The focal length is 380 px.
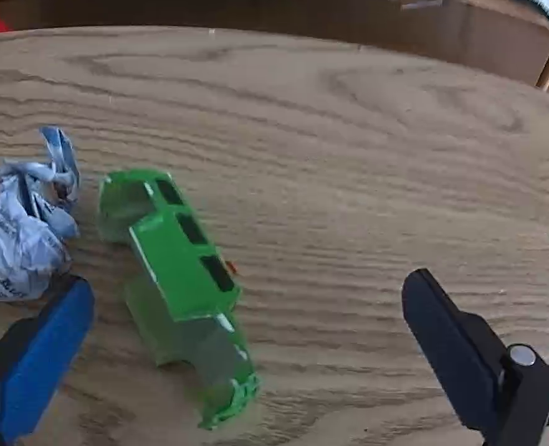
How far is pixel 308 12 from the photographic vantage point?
1.05 meters

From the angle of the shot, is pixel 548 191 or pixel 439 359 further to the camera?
pixel 548 191

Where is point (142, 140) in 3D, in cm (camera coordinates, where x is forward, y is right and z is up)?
(15.8, -5.8, 3.5)

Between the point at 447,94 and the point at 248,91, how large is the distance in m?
0.11

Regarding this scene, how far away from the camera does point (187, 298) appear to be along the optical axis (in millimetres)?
92

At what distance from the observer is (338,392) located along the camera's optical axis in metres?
0.11

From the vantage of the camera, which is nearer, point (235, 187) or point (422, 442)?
point (422, 442)

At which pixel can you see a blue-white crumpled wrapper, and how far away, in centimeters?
(5, 244), 9.5 centimeters

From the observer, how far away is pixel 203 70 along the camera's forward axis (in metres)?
0.18

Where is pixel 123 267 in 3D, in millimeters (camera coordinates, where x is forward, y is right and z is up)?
(128, -53, -17)

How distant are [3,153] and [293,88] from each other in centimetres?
14.9

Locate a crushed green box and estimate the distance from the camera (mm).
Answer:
[186, 288], 94 mm

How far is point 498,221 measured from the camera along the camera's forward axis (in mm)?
147

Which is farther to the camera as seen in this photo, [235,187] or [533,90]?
[533,90]

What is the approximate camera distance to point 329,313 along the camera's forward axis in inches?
4.93

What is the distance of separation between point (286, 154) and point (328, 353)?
0.08m

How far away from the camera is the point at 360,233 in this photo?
141 millimetres

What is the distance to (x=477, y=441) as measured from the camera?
0.335 ft

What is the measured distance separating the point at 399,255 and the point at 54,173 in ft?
0.41
